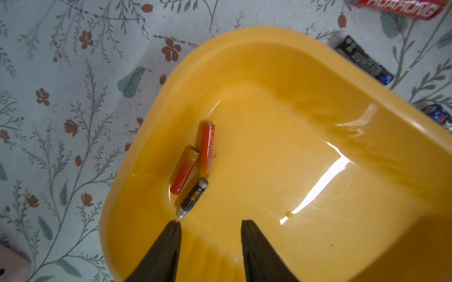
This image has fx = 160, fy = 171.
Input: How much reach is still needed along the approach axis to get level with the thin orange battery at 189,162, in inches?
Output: That'd be 2.0 inches.
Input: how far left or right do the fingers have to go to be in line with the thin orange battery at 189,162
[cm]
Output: 2.3 centimeters to the left to line up with the thin orange battery at 189,162.
